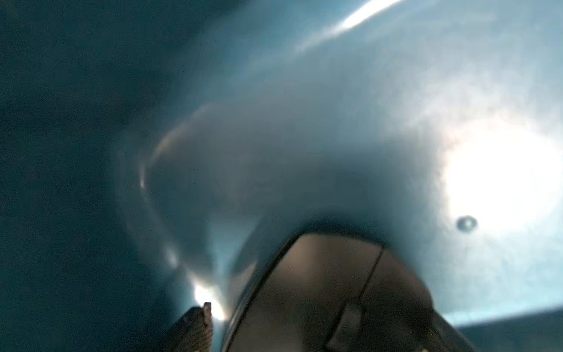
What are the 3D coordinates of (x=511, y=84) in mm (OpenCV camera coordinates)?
(58, -21, 58)

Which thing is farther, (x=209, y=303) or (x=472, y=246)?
(x=209, y=303)

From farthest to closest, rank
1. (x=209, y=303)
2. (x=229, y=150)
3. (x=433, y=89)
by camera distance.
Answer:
(x=209, y=303)
(x=229, y=150)
(x=433, y=89)

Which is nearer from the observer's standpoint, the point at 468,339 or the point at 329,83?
the point at 329,83

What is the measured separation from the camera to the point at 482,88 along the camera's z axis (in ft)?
0.195

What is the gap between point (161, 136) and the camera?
0.087m

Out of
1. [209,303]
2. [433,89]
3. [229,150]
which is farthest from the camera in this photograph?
[209,303]

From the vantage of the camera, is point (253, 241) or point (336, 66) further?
point (253, 241)

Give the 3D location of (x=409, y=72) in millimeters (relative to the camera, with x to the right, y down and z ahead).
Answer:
(33, -25, 63)

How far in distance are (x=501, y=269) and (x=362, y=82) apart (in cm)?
7.4

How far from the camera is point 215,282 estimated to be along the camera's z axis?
0.110m

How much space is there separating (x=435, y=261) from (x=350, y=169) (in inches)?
1.69

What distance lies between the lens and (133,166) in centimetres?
9.3

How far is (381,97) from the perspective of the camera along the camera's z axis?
0.067 m

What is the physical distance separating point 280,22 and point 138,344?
0.350ft

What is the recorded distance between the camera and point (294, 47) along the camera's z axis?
2.65 inches

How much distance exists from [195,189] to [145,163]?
0.019 metres

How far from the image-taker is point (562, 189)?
63mm

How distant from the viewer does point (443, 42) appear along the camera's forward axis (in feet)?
0.191

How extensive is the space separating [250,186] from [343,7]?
5.6 cm

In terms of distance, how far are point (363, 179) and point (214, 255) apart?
6.5cm

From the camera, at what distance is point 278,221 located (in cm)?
9.0

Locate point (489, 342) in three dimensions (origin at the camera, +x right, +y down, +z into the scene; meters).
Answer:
(0.078, 0.058, 0.087)
